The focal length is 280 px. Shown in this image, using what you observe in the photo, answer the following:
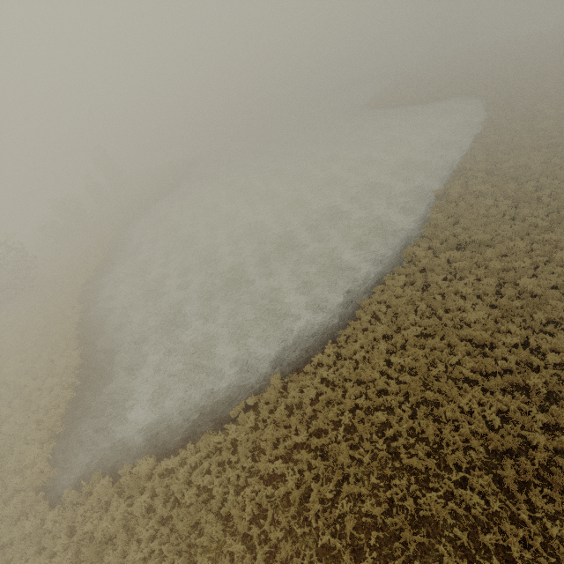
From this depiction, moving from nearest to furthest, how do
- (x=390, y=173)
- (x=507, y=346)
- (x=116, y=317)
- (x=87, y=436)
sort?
(x=507, y=346)
(x=87, y=436)
(x=116, y=317)
(x=390, y=173)

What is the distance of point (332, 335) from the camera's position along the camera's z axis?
14.2m

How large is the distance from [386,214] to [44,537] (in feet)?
81.9

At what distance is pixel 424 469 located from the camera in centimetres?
878

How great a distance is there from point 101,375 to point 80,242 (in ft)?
88.0

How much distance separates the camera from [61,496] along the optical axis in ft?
39.0

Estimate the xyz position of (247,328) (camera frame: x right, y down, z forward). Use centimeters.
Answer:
(-205, 273, 1664)

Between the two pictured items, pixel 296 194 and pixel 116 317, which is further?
pixel 296 194

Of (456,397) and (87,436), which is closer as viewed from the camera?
(456,397)

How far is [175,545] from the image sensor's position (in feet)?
31.0

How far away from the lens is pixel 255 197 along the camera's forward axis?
3288cm

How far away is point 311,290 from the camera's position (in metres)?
17.5

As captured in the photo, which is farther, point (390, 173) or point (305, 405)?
point (390, 173)

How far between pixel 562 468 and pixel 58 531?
17.2m

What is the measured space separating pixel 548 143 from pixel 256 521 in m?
30.8

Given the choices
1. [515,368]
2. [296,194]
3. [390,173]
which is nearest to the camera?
[515,368]

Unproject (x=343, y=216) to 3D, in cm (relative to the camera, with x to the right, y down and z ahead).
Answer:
(511, -548, 2353)
